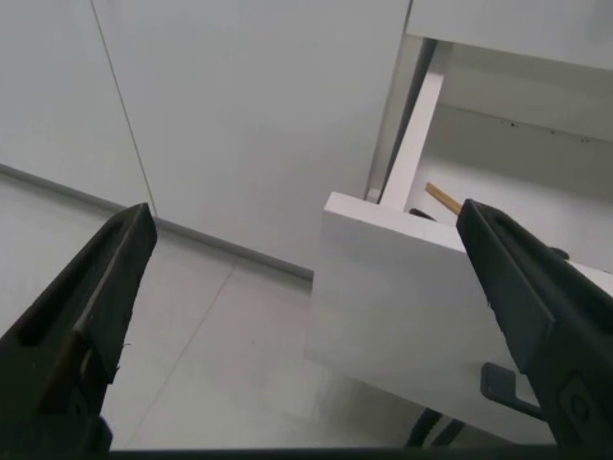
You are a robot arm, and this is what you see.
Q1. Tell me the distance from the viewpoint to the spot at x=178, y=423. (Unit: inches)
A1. Roughly 24.1 inches from the viewpoint.

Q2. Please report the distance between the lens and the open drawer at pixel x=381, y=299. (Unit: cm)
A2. That's 28.8 centimetres.

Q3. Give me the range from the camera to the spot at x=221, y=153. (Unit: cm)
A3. About 58.3 centimetres.

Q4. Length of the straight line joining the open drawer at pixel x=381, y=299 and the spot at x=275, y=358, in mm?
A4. approx 450 millimetres

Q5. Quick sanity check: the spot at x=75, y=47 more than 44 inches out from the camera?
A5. no

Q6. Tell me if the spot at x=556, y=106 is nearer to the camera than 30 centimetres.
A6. no

